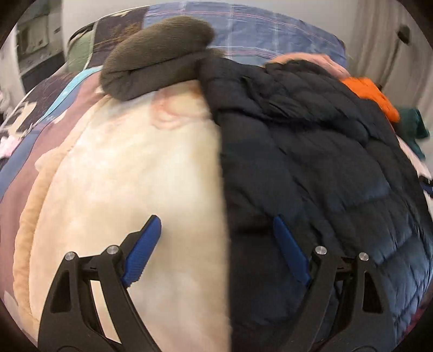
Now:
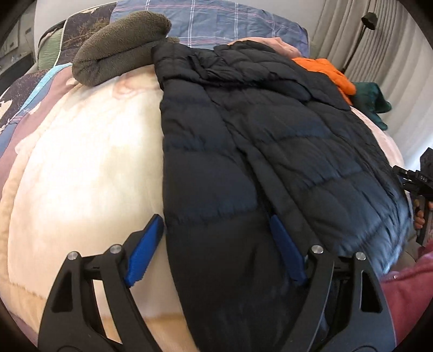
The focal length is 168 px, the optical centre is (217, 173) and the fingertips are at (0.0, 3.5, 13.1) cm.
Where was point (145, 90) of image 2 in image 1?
[192, 120]
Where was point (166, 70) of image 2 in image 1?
[221, 98]
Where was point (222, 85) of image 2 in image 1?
[285, 123]
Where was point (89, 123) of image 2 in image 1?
[122, 159]
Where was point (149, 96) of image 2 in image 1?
[198, 131]
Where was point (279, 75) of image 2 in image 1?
[344, 113]
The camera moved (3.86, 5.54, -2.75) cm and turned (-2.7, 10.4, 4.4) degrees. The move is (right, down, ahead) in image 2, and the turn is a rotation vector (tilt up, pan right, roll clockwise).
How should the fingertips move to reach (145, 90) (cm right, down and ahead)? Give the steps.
Match in image 1: (192, 120)
Lens distortion: too large to triangulate
Depth ≈ 22.5 cm
Right of the camera ≈ -11.4 cm
Down from the camera ≈ -13.1 cm
Offset = (right, down, depth) - fingertips = (-11.4, -13.1, 22.5) - (0.0, 3.5, 13.1) = (-11.4, -16.6, 9.4) cm
Would closing now pinch that exact spot? no
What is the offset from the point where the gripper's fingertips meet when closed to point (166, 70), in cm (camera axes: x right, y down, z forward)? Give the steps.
Match in image 1: (221, 98)
Lens distortion: too large to triangulate
Depth ≈ 21.0 cm
Right of the camera ≈ -7.7 cm
Down from the camera ≈ -15.4 cm
Offset = (right, down, depth) - fingertips = (-7.7, -15.4, 21.0) - (0.0, 3.5, 13.1) = (-7.7, -18.9, 7.9) cm
Would closing now pinch that exact spot? no
